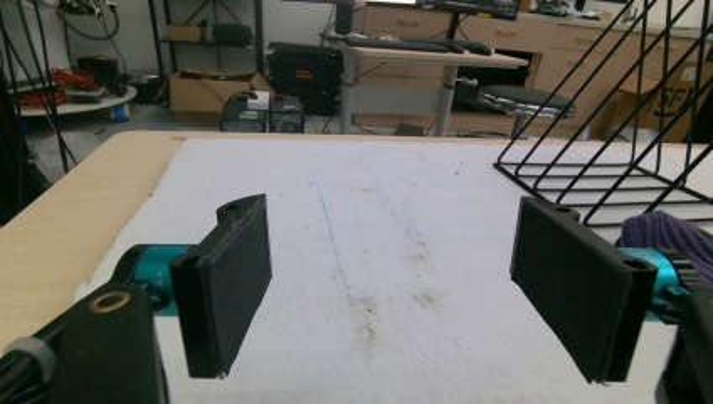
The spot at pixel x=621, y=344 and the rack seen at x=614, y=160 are 48.4 cm apart.
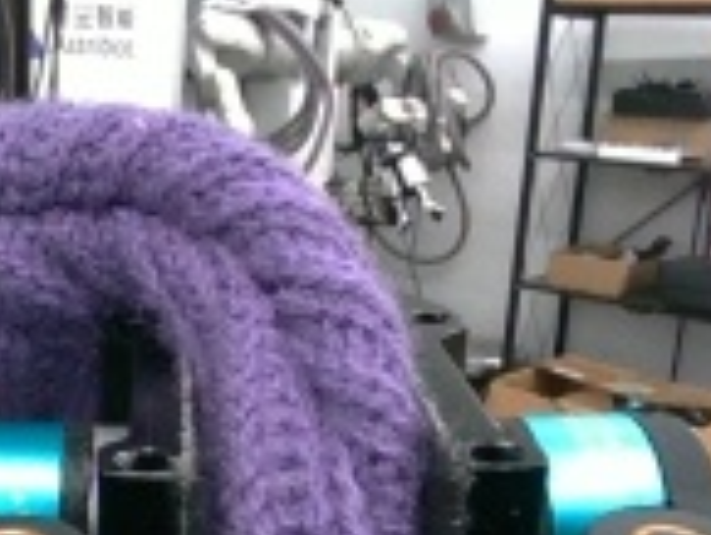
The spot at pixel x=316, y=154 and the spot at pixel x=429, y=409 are 286.3 cm apart.
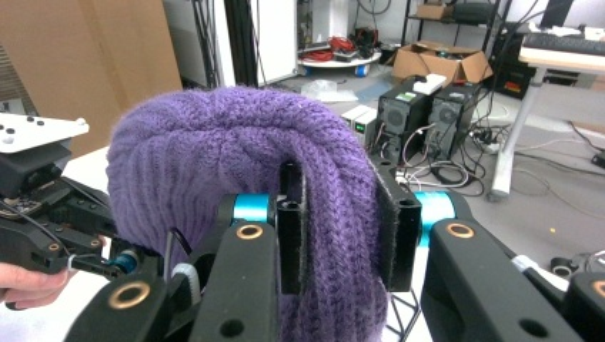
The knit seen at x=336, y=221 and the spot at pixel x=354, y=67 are 290.6 cm apart.
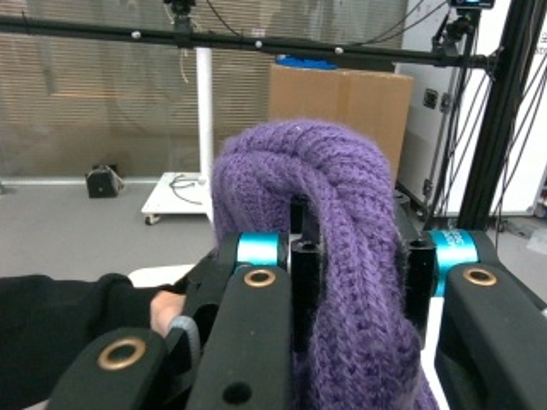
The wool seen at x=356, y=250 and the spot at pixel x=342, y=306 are 1.3 cm apart.
